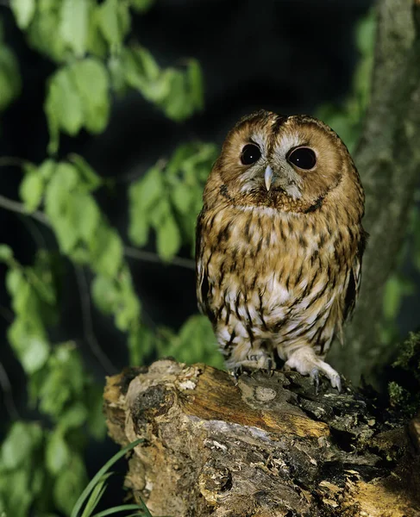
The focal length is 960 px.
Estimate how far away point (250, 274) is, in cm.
99.8
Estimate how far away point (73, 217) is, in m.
1.235
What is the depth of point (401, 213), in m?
1.259
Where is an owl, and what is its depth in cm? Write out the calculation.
Pixel: (281, 245)
Opposite edges: (271, 369), (284, 118)
Size in pixels = sqrt((284 - 271)^2 + (369 - 118)^2) = 251 px
True size ≈ 26.0 cm
Distance from the camera = focal length * true size / size in pixels = 960 * 26.0 / 251 = 99.4 cm
